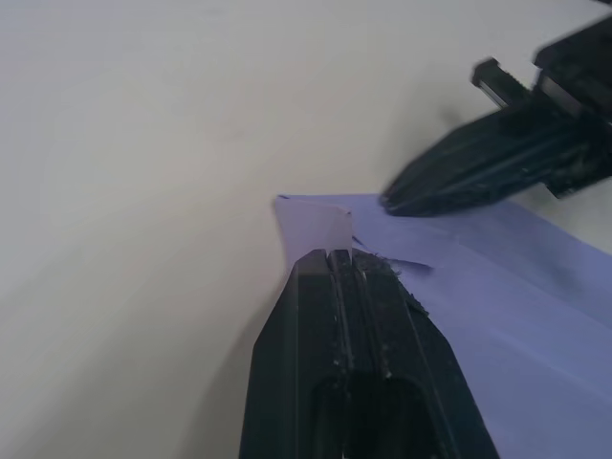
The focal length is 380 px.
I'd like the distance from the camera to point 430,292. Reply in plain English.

0.114 m, roughly.

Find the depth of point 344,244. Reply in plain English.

0.109 m.

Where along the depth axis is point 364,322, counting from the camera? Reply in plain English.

It's 0.063 m away.

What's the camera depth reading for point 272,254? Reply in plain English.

0.111 m or so.

